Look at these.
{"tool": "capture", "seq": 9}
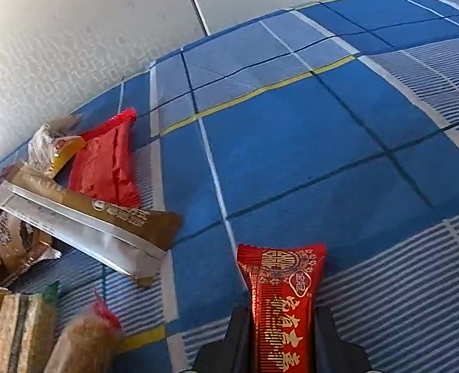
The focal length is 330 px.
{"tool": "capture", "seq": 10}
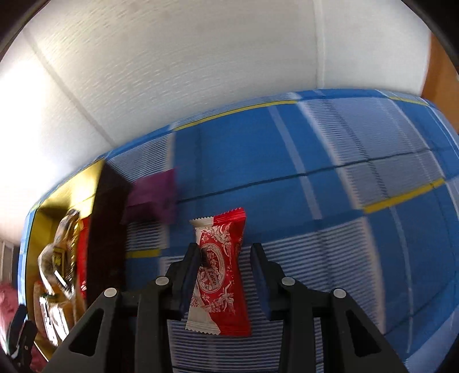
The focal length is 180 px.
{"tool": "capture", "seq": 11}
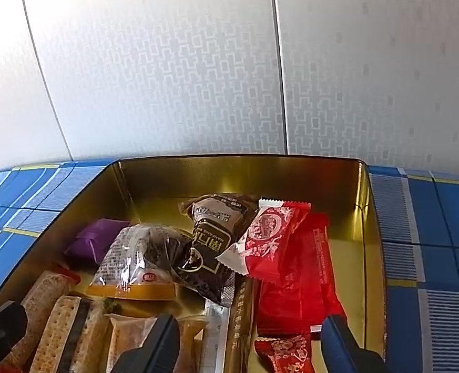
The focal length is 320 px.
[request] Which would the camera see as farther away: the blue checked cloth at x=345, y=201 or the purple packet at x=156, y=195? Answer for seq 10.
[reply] The purple packet is further.
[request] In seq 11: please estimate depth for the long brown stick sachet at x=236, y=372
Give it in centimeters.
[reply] Depth: 16.7 cm.
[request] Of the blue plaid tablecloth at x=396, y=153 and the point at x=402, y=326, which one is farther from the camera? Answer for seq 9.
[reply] The blue plaid tablecloth at x=396, y=153 is further.
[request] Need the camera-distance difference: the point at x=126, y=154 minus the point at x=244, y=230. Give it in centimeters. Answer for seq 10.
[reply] Estimated 9.0 cm.
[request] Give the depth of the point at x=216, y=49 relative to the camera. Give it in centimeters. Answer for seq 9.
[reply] The depth is 33.8 cm.
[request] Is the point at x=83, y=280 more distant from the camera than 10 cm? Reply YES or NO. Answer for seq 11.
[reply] YES
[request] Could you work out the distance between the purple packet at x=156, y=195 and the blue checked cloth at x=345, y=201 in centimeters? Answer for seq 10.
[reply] Estimated: 15.5 cm.
